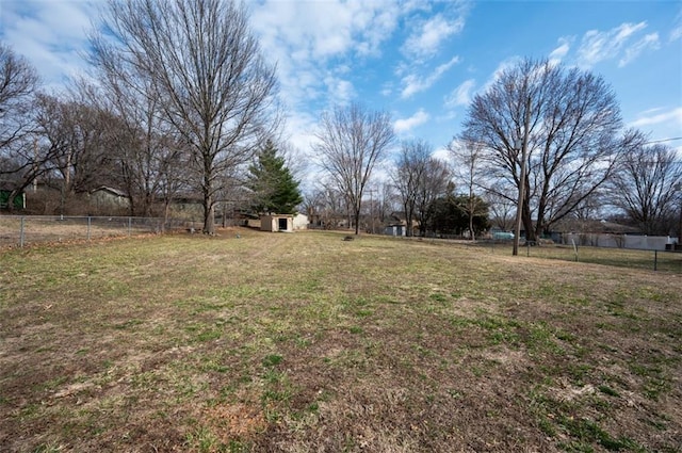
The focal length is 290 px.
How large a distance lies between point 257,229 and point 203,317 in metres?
28.6

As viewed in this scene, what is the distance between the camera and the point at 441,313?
454 cm

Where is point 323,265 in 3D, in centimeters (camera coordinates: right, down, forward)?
(-55, 124, 908)

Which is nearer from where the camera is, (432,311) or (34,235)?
(432,311)

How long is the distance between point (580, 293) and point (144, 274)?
9641 mm

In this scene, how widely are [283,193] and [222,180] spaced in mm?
17483

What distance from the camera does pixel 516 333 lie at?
12.5 feet

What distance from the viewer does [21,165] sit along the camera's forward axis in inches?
925

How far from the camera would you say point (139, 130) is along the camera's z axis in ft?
60.0

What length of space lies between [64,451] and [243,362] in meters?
1.36

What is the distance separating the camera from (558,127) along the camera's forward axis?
2080 centimetres

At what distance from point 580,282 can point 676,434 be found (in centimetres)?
601

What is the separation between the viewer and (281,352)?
3191 mm

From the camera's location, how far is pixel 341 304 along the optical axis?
16.4 ft

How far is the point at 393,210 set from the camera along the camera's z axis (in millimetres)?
62344

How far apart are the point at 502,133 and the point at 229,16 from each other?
19782 mm

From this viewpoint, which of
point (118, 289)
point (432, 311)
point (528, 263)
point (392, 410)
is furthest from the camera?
point (528, 263)

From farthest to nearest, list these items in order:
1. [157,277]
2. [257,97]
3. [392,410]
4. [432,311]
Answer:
[257,97] → [157,277] → [432,311] → [392,410]

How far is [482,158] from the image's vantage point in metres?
23.0

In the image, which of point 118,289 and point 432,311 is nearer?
point 432,311

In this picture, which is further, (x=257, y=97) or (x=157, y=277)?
(x=257, y=97)

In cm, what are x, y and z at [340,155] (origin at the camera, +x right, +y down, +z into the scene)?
(-6, -776, 3141)

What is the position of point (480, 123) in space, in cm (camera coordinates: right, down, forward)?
(1071, -796, 2227)
